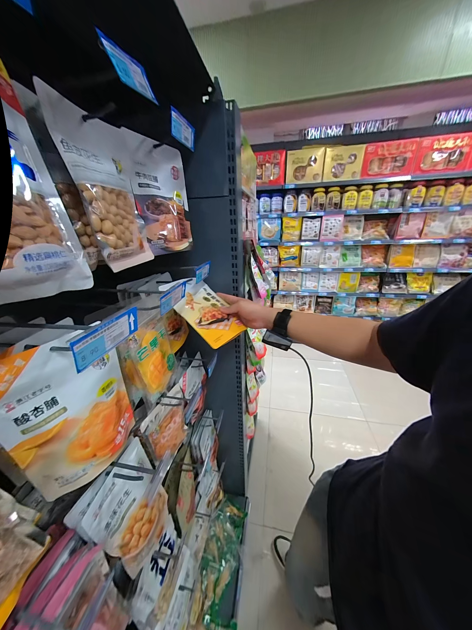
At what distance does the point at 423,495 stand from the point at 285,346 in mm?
307

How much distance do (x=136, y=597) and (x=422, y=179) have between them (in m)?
3.025

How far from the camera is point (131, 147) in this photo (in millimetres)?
391

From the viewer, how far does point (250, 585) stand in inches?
35.92

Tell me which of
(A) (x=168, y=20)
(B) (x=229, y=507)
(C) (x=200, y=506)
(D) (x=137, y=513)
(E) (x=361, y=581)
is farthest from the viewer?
(B) (x=229, y=507)

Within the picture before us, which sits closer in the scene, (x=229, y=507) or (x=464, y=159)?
(x=229, y=507)

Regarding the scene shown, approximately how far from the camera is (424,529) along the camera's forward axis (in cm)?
24.6

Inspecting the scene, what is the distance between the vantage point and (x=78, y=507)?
363mm

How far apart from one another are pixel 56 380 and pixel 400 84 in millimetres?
2683

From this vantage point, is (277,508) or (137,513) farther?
(277,508)

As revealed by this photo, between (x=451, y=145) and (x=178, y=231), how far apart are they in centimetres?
261.3

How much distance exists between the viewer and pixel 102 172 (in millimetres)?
311

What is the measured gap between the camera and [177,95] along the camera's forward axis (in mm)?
448

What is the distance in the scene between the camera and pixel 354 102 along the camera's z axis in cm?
176.7

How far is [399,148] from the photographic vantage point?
1770 millimetres

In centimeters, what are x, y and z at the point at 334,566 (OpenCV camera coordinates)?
(13.8, 35.3, 28.4)

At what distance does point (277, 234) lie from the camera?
231.9 cm

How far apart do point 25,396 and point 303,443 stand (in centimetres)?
187.2

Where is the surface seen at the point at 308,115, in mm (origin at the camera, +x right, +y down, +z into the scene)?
(735, -2018, 2048)

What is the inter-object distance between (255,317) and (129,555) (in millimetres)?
566

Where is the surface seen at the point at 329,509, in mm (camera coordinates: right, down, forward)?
(174, 359, 373)

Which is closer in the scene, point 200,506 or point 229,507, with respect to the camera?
point 200,506

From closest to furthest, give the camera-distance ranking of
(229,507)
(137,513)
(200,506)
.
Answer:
(137,513) < (200,506) < (229,507)
